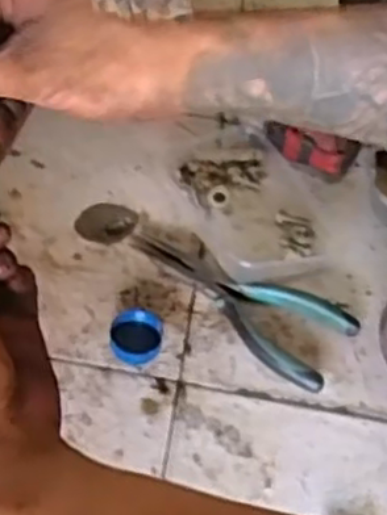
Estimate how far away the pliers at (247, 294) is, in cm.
70.7
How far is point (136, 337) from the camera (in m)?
0.667
